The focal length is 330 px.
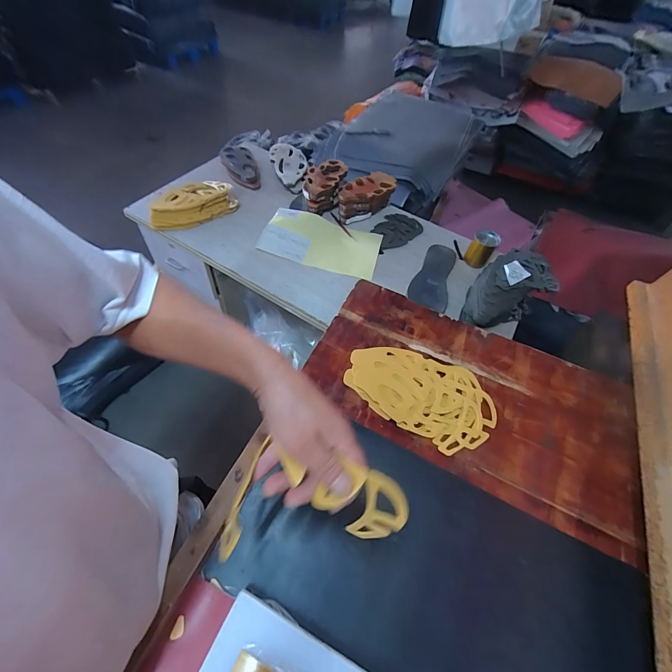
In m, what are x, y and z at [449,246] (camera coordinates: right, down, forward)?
(0.351, -0.282, 1.025)

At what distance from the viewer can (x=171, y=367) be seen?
150.6 cm

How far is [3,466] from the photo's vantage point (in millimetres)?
196

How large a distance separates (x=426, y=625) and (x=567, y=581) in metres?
0.201

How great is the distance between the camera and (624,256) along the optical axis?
1.469 meters

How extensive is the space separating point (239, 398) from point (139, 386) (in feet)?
1.542

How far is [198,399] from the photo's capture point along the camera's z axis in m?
1.446

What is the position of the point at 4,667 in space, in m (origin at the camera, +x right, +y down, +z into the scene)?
(-0.203, 0.202, 0.205)

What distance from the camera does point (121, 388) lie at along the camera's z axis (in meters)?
1.407

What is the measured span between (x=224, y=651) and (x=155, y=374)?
4.366 feet

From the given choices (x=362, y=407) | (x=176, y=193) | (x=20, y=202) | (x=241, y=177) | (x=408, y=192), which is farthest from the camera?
(x=408, y=192)

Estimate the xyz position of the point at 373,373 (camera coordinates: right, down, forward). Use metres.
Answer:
(0.068, 0.067, 0.609)

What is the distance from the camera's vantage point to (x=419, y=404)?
1.903 feet

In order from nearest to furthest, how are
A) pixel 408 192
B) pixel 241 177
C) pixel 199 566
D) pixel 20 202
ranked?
pixel 20 202 < pixel 199 566 < pixel 241 177 < pixel 408 192

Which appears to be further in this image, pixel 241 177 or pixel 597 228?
pixel 597 228

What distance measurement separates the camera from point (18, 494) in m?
0.204

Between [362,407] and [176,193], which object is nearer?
[362,407]

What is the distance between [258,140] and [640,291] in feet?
7.464

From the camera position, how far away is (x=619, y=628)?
431 mm

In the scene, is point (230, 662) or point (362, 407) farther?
point (362, 407)

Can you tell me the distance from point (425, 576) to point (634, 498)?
1.180ft

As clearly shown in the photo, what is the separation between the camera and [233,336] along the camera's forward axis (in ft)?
1.074

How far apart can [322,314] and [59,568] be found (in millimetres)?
683
